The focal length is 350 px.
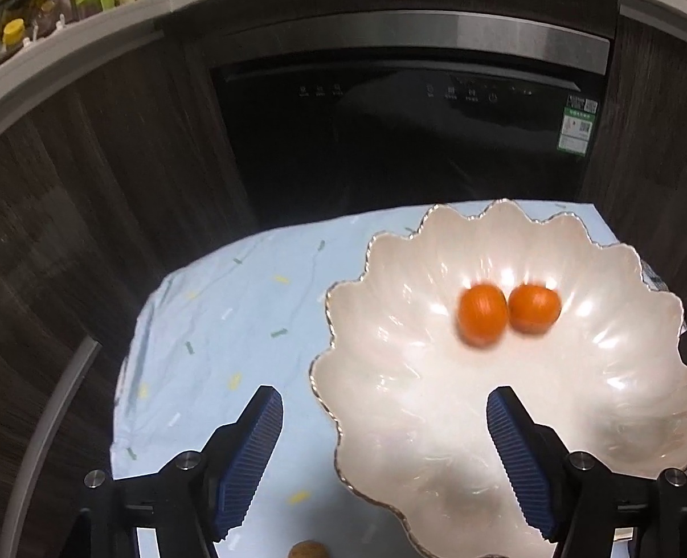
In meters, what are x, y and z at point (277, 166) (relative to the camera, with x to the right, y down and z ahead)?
(-0.119, -0.199, 0.592)

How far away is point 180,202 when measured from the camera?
55.8 centimetres

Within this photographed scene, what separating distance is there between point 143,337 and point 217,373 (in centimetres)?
10.2

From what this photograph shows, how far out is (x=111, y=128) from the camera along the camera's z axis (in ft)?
1.262

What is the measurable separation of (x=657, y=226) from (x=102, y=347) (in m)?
0.878

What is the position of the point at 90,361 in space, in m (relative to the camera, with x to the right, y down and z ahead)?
(-0.385, 0.114, 0.413)

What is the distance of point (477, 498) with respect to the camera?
177 millimetres

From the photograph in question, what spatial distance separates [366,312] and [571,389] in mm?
171

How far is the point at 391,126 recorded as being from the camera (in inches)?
18.29

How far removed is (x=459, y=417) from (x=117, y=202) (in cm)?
51.3

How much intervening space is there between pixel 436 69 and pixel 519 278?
11.34 inches

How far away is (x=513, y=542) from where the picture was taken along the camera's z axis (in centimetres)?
13.5

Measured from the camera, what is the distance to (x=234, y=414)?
0.252 metres

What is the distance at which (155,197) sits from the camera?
50.3 centimetres

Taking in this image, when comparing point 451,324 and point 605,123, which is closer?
point 451,324

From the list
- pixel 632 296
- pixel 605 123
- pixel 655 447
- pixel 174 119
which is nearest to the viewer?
pixel 655 447

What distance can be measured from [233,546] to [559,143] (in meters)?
0.554

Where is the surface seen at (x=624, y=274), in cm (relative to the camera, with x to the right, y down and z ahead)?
(23.2, -0.8, 22.2)

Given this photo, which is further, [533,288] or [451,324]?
[451,324]

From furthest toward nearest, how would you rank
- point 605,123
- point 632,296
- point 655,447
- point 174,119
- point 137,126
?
point 174,119 → point 137,126 → point 605,123 → point 632,296 → point 655,447

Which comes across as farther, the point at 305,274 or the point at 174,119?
the point at 174,119

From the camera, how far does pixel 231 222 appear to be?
27.57 inches

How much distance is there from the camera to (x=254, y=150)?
578 millimetres
